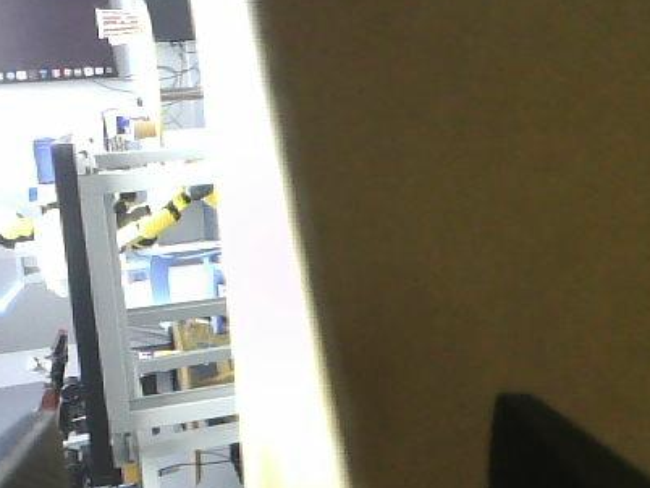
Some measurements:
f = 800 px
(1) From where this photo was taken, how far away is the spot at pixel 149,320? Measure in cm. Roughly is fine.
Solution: 346 centimetres
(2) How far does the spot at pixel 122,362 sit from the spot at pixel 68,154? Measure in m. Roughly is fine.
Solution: 0.57 metres
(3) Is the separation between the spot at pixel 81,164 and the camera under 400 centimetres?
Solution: yes
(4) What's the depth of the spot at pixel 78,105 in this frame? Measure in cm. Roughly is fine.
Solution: 507 centimetres
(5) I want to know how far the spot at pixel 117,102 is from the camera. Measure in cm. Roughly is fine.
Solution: 515 centimetres
